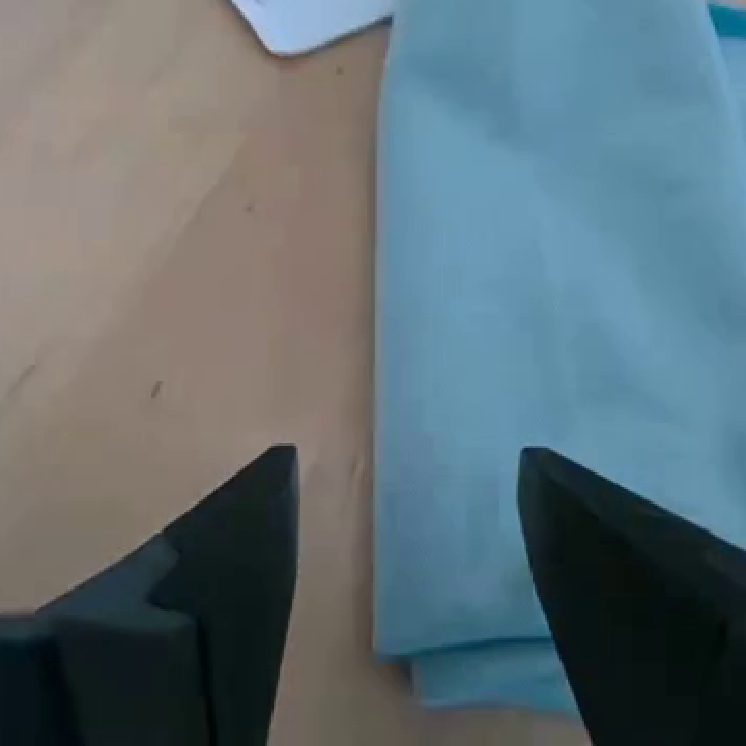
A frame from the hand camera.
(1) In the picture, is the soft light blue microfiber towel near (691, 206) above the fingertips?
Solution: Yes.
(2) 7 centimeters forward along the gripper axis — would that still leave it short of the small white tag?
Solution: Yes.
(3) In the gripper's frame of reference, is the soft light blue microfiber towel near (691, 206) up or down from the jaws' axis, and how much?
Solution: Up 4 centimeters.
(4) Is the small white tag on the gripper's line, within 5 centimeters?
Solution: No.
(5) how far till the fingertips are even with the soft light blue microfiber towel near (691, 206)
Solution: 6 centimeters.
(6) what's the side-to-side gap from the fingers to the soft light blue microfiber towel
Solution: Right 7 centimeters.
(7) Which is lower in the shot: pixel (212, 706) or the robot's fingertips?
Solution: Pixel (212, 706).
